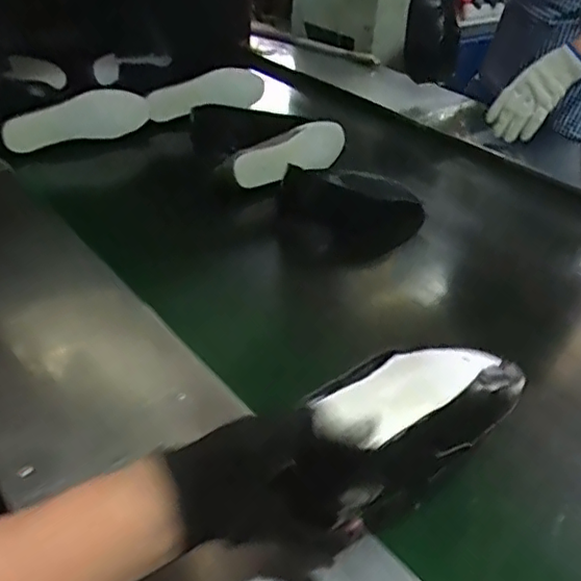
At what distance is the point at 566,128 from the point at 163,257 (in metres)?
0.91

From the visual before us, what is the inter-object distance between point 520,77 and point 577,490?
0.97m

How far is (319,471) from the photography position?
1.441 feet

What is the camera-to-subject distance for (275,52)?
97.10 inches

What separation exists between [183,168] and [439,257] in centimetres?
107.3

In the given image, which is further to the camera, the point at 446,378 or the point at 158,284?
the point at 158,284

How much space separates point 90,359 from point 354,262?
2.472 feet

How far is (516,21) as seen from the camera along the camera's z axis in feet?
4.30

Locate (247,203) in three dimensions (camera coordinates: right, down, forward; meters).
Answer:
(-0.082, -0.166, 1.182)

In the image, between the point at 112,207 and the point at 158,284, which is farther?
the point at 158,284

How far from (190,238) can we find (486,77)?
2.637 feet

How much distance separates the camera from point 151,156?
126.6cm

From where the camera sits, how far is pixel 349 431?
40.6cm

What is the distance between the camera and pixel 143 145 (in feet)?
4.09

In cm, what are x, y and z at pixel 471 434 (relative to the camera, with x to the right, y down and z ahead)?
(14.9, 11.9, 51.1)

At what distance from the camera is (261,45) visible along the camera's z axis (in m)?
2.41

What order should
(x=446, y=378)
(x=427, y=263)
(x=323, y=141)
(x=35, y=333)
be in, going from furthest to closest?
1. (x=427, y=263)
2. (x=35, y=333)
3. (x=323, y=141)
4. (x=446, y=378)

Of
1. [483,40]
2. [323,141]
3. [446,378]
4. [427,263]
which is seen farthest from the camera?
[427,263]

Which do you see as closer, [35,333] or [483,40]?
[35,333]

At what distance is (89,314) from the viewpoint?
144.1cm

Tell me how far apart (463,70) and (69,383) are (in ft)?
4.73

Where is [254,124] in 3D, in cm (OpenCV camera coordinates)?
(-6.6, -30.3, 113.4)

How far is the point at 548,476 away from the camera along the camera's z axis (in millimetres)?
605
